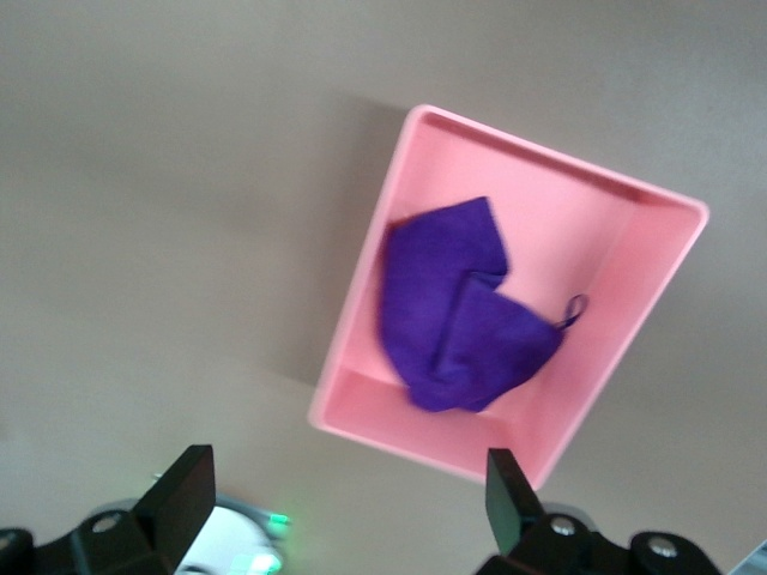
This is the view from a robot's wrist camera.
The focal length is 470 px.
how far away is the pink bin seen at (360, 361) from the camera in this shot
[A] 54.7 centimetres
[B] 38.3 centimetres
=> A
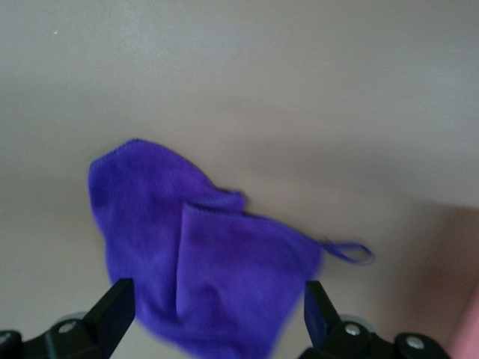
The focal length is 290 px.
how far away is the cloth seen at (209, 253) from the camera in this shot
[A] 25.3 centimetres
[B] 41.1 centimetres
[C] 15.5 centimetres
=> A
